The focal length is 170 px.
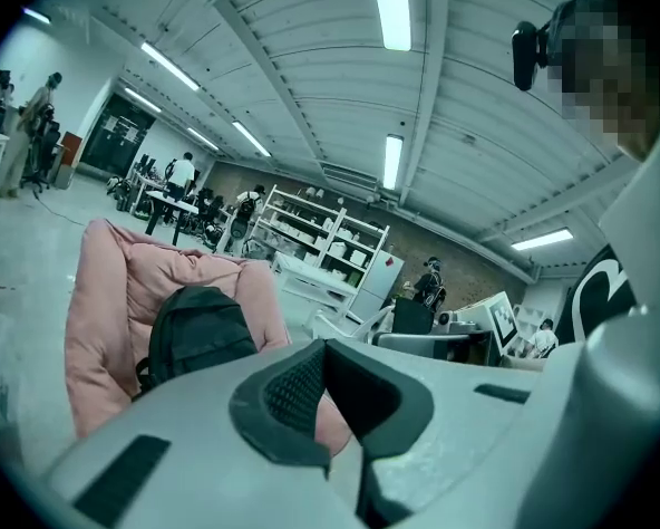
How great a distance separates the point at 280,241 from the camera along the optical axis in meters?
3.700

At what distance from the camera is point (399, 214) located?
3.590 metres

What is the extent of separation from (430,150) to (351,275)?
8.601ft

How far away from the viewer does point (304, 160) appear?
12.029 feet

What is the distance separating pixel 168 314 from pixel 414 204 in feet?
13.667

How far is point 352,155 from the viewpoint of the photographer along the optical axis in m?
2.924

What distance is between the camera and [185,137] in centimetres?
339.0

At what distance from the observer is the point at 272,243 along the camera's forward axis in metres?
3.702

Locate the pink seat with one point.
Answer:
(108, 297)

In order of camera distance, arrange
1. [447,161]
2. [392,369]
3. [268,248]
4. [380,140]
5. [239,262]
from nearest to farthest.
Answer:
[392,369]
[239,262]
[447,161]
[380,140]
[268,248]

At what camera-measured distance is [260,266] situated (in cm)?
66.6

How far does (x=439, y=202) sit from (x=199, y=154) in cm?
709.8

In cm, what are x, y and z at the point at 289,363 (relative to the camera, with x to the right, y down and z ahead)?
(-1.9, 4.9, 7.5)

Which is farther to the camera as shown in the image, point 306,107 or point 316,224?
point 316,224

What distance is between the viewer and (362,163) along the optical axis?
119.23 inches

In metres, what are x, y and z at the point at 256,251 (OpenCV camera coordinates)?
(-1.618, -0.279, 3.528)

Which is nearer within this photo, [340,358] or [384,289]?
[340,358]

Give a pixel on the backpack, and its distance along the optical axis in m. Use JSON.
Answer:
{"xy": [194, 329], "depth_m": 0.283}

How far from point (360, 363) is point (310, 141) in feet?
11.919
